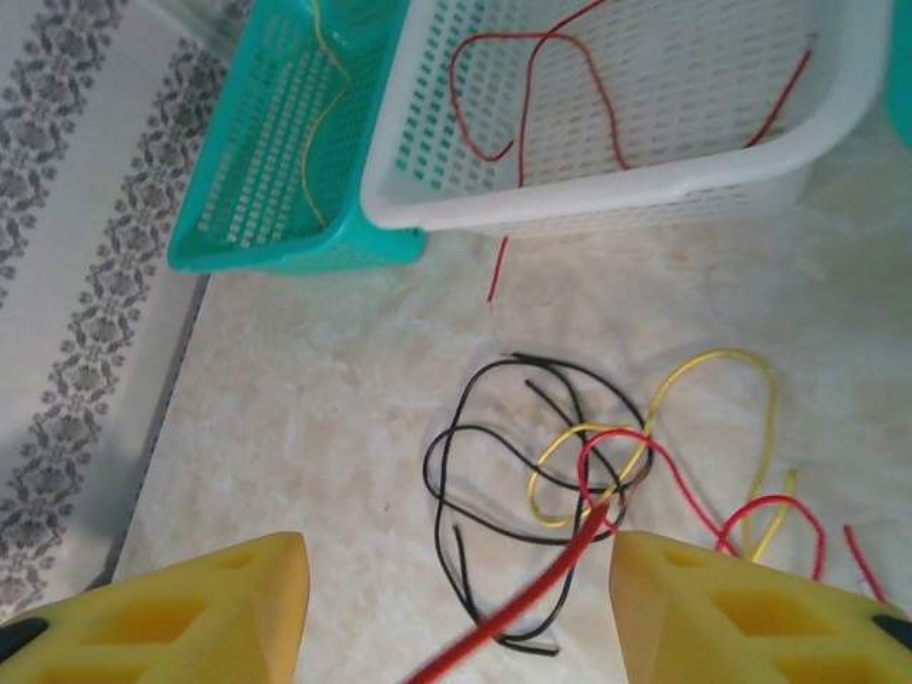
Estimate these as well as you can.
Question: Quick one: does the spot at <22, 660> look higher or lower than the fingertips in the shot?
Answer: lower

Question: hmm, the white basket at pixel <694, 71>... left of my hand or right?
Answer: right

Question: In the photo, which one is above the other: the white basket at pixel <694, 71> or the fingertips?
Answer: the white basket at pixel <694, 71>

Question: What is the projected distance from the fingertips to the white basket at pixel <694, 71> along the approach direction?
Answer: 31.4 centimetres

